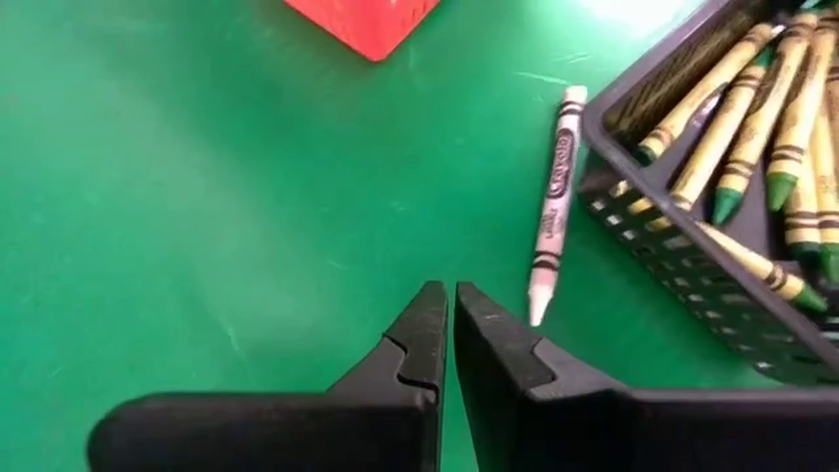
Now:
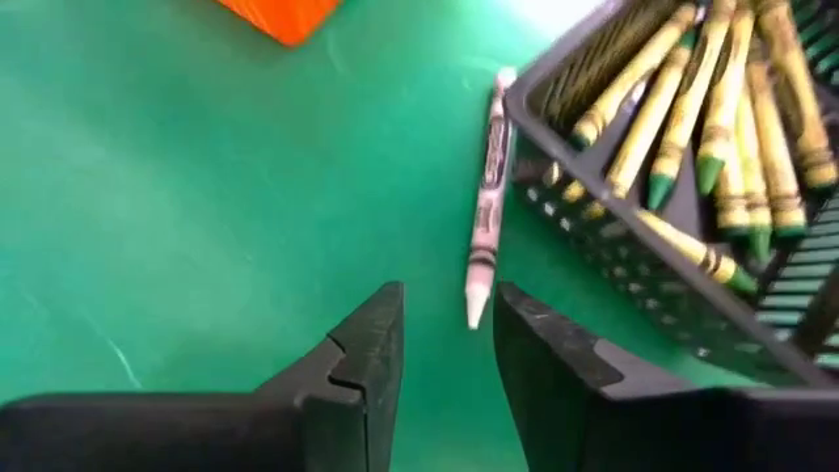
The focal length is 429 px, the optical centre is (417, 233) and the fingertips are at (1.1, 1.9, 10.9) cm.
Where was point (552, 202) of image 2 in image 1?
[617, 213]
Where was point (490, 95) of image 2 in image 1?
[559, 109]
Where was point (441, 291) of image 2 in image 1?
[507, 292]
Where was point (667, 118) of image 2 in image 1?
[737, 136]
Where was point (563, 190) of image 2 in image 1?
[628, 203]
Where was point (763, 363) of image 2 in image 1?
[825, 378]
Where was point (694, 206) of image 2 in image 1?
[762, 223]
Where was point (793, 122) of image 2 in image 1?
out of view
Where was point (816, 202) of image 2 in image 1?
out of view
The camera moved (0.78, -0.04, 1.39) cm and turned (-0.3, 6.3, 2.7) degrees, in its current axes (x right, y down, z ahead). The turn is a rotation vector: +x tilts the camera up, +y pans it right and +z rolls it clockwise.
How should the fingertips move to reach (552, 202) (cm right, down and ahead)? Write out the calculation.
In image 1: (617, 213)
Lens distortion: small
Without the rotation = (617, 213) rotated by (0.3, -6.3, -2.7) degrees = (561, 204)
Parallax in x = 561 - 552 = 9 px, too small to triangulate
Depth by eye ~ 12.4 cm
Right of the camera = (x - centre x) * depth / focal length = (552 - 417) * 12.4 / 429 = 3.9 cm
Down from the camera = (y - centre y) * depth / focal length = (202 - 233) * 12.4 / 429 = -0.9 cm
Offset = (right, down, depth) - fingertips = (3.9, -0.9, 12.4) - (1.1, 1.9, 10.9) = (2.8, -2.8, 1.5) cm
Between the fingers? no
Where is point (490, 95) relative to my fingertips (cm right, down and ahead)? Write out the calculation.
In image 1: (559, 109)
Lens distortion: small
Without the rotation = (559, 109) rotated by (0.3, -6.3, -2.7) degrees = (503, 105)
Parallax in x = 503 - 490 = 13 px
Pixels from centre = 503 - 417 = 86 px
Depth = (focal length * move right - pixels from centre * move ahead) / parallax = (429 * 0.78 - 86 * 1.39) / 13 = (334.62 - 119.54) / 13 = 215.08 / 13 = 16.5 cm
Right of the camera = (x - centre x) * depth / focal length = (490 - 417) * 16.5 / 429 = 2.8 cm
Down from the camera = (y - centre y) * depth / focal length = (95 - 233) * 16.5 / 429 = -5.3 cm
Offset = (right, down, depth) - fingertips = (2.8, -5.3, 16.5) - (1.1, 1.9, 10.9) = (1.7, -7.2, 5.6) cm
Between the fingers? no
